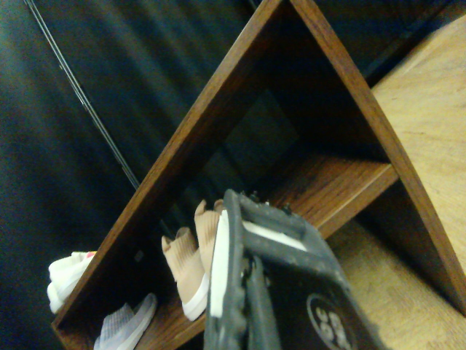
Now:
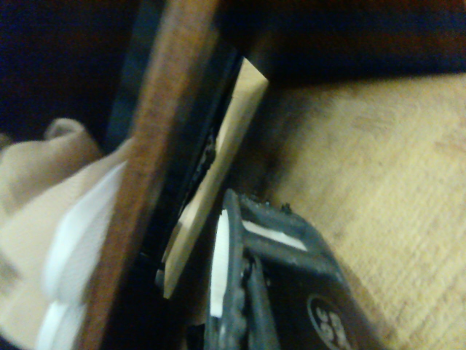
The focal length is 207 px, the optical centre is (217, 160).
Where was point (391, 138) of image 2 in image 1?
[399, 311]
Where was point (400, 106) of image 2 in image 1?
[414, 295]
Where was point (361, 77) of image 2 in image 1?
[403, 253]
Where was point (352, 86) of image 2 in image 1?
[395, 254]
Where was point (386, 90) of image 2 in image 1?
[412, 277]
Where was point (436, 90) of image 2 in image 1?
[435, 302]
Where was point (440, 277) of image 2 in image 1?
out of view
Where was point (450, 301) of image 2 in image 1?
out of view
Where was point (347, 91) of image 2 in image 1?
[391, 255]
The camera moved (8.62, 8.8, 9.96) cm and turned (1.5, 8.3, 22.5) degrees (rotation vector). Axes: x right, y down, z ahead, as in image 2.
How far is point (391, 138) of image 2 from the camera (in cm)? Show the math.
Match in image 1: (399, 311)
Lens distortion: small
With the camera's turn undone = (399, 311) rotated by (-1.5, -8.3, -22.5) degrees = (392, 233)
Disparity in y = 233 - 138 = 95 px
Pixels from centre = 233 - 160 = 73 px
Depth = (focal length · move down - pixels from centre · move ahead) / disparity = (207 · 8.8 - 73 · 9.96) / 95 = (1821.6 - 727.08) / 95 = 1094.52 / 95 = 11.5 cm
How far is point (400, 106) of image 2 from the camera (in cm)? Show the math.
Match in image 1: (414, 295)
Lens distortion: small
With the camera's turn undone = (414, 295) rotated by (-1.5, -8.3, -22.5) degrees = (397, 214)
Disparity in y = 214 - 106 = 108 px
Pixels from centre = 214 - 160 = 54 px
Depth = (focal length · move down - pixels from centre · move ahead) / disparity = (207 · 8.8 - 54 · 9.96) / 108 = (1821.6 - 537.84) / 108 = 1283.76 / 108 = 11.9 cm
